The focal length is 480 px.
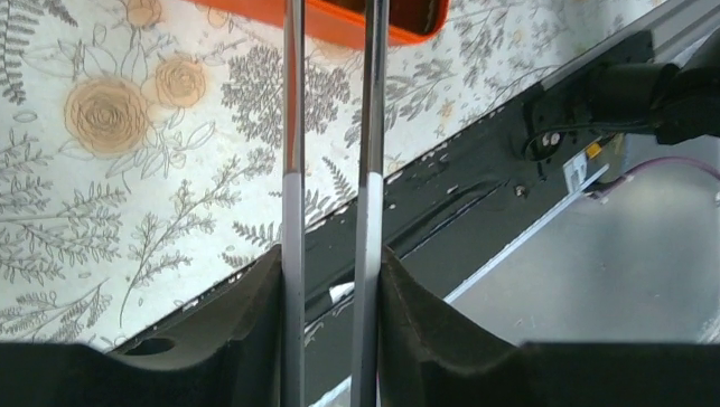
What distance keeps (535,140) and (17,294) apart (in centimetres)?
38.9

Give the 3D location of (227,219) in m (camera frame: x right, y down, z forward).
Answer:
(-0.080, 0.010, 0.287)

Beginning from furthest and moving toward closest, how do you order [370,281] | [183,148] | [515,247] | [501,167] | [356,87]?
[515,247] > [501,167] > [356,87] > [183,148] > [370,281]

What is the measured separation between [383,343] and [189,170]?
205 millimetres

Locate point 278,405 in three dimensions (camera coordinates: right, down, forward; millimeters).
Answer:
(-19, 46, 108)

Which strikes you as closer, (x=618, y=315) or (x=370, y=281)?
(x=370, y=281)

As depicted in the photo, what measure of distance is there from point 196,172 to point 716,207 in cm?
72.9

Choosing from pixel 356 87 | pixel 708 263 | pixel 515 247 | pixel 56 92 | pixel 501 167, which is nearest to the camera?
pixel 56 92

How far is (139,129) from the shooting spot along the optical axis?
250 millimetres

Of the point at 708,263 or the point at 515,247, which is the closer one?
the point at 515,247

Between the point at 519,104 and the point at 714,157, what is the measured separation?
418mm

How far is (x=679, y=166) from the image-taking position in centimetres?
60.5

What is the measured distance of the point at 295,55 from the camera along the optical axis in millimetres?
130

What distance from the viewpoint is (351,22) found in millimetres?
252

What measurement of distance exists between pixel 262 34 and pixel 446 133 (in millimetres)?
163

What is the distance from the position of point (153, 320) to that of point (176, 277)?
0.027m

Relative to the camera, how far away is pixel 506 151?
416 mm

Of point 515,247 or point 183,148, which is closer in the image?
point 183,148

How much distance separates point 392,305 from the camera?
0.327 feet

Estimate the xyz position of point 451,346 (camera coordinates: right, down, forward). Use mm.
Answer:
(14, 22, 77)

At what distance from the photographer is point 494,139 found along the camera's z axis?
40.5 centimetres

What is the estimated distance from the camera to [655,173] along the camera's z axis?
0.575 meters

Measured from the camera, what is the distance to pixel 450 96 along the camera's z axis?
1.217 feet
